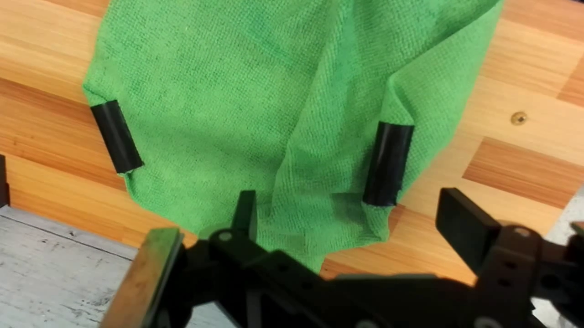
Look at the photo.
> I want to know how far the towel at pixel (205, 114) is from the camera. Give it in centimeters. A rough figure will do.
22cm from the camera.
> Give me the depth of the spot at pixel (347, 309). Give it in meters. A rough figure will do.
I'd estimate 0.07m.
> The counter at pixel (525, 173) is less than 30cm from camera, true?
Yes
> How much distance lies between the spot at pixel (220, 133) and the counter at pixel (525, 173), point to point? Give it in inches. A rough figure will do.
7in or so.
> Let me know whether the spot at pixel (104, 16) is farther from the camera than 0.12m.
Yes
